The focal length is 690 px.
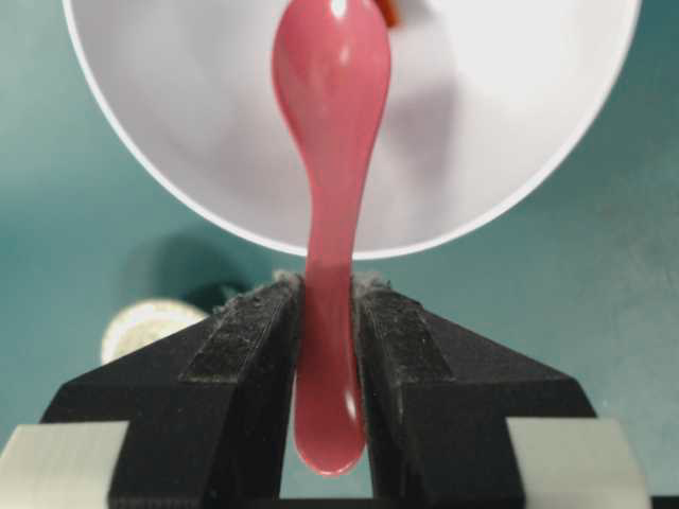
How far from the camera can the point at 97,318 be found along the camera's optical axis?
0.306 meters

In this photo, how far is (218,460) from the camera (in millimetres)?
77

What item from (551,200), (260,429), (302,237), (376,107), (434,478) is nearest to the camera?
(434,478)

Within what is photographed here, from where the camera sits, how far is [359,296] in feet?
0.450

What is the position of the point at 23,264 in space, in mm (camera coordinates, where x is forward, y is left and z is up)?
(303, 137, 0)

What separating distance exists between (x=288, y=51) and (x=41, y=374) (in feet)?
0.721

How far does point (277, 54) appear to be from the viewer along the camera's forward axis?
0.178 meters

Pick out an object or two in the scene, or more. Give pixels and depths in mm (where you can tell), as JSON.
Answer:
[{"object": "red block", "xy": [392, 14]}, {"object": "spoon", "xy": [330, 95], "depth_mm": 170}]

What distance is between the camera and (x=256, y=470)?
10.5cm

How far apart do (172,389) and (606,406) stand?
0.759ft

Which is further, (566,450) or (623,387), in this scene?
(623,387)

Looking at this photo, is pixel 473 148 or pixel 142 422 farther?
pixel 473 148

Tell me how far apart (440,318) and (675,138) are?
0.161 m

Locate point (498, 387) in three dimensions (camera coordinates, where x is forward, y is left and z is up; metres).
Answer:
(0.083, -0.020, -0.015)

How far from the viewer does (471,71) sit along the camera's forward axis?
21.6cm

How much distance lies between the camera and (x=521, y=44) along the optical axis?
0.662 ft

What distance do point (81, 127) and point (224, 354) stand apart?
0.207m

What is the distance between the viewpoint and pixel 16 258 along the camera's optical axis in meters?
0.302
